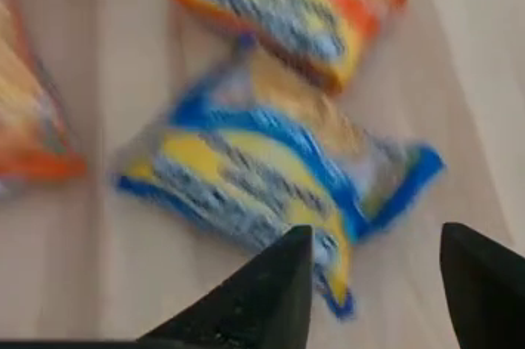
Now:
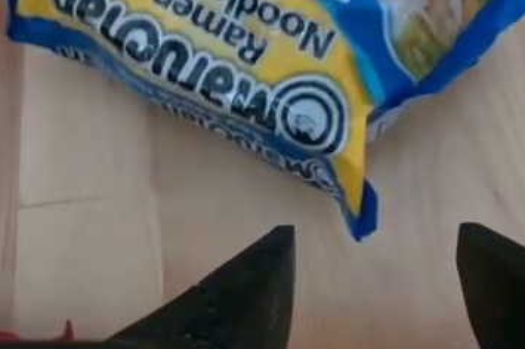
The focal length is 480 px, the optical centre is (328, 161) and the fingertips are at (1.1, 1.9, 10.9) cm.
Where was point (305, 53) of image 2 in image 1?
[313, 214]
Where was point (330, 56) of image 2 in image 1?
[327, 216]
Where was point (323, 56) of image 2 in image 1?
[323, 216]
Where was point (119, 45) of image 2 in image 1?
[196, 202]
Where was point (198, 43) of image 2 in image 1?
[249, 205]
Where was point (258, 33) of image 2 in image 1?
[285, 200]
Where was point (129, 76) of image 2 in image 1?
[200, 220]
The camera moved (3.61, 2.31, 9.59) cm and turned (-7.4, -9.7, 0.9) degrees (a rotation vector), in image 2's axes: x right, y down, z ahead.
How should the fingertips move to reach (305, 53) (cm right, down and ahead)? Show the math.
Match in image 1: (313, 214)
Lens distortion: small
Corrected for the turn = (313, 214) rotated by (7.4, 9.7, -0.9) degrees = (395, 151)
Disparity in y = 151 - 53 = 98 px
Pixels from centre = 151 - 161 = -10 px
Depth = (focal length * move down - pixels from centre * move ahead) / disparity = (480 * 2.31 - (-10) * 9.59) / 98 = (1108.8 - (-95.9)) / 98 = 1204.7 / 98 = 12.3 cm
Right of the camera = (x - centre x) * depth / focal length = (305 - 328) * 12.3 / 480 = -0.6 cm
Down from the camera = (y - centre y) * depth / focal length = (53 - 161) * 12.3 / 480 = -2.8 cm
From the fingertips = (right, down, depth) - fingertips = (-0.6, -2.8, 12.3) - (1.1, 1.9, 10.9) = (-1.7, -4.7, 1.4) cm
Between the fingers? no
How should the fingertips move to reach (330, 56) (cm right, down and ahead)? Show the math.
Match in image 1: (327, 216)
Lens distortion: small
Corrected for the turn = (327, 216) rotated by (7.4, 9.7, -0.9) degrees = (409, 153)
Disparity in y = 153 - 56 = 97 px
Pixels from centre = 153 - 161 = -8 px
Depth = (focal length * move down - pixels from centre * move ahead) / disparity = (480 * 2.31 - (-8) * 9.59) / 97 = (1108.8 - (-76.72)) / 97 = 1185.52 / 97 = 12.2 cm
Right of the camera = (x - centre x) * depth / focal length = (330 - 328) * 12.2 / 480 = 0.1 cm
Down from the camera = (y - centre y) * depth / focal length = (56 - 161) * 12.2 / 480 = -2.7 cm
From the fingertips = (right, down, depth) - fingertips = (0.1, -2.7, 12.2) - (1.1, 1.9, 10.9) = (-1.0, -4.6, 1.3) cm
Between the fingers? no
